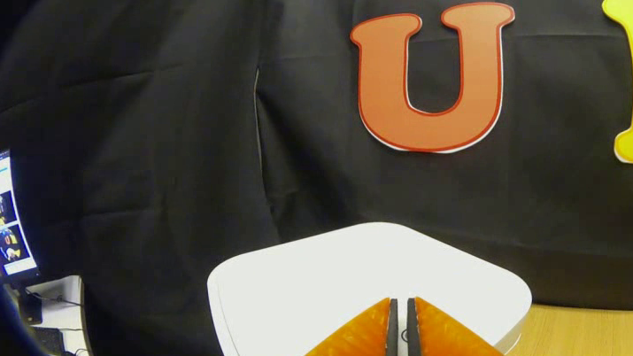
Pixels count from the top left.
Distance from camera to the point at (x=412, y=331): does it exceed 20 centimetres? No.
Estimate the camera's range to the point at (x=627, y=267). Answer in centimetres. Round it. 22 centimetres from the camera.
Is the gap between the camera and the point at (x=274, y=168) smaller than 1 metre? Yes.
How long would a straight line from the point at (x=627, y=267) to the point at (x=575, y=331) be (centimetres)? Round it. Somewhere around 17 centimetres.
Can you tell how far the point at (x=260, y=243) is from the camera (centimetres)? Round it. The point at (x=260, y=243) sits about 78 centimetres away.
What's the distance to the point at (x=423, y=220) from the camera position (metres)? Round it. Estimated at 0.50 metres.
